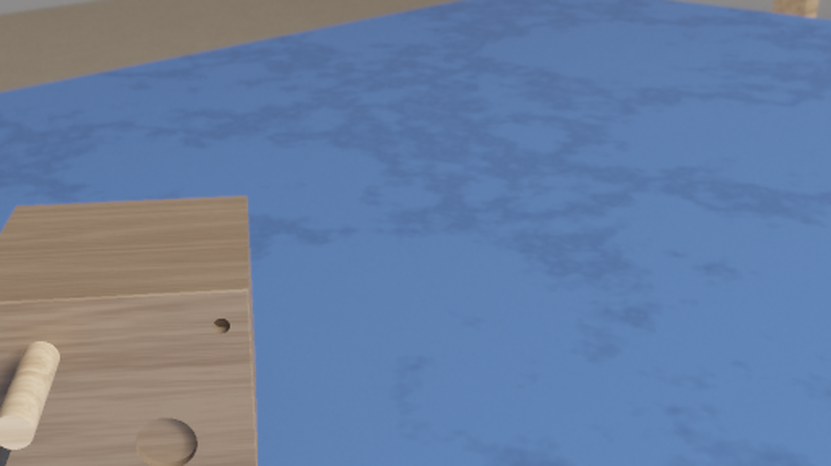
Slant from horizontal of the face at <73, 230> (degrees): 0
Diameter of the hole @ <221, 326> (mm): 5
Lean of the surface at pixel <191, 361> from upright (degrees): 0
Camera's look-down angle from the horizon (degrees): 24
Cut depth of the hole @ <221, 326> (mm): 4
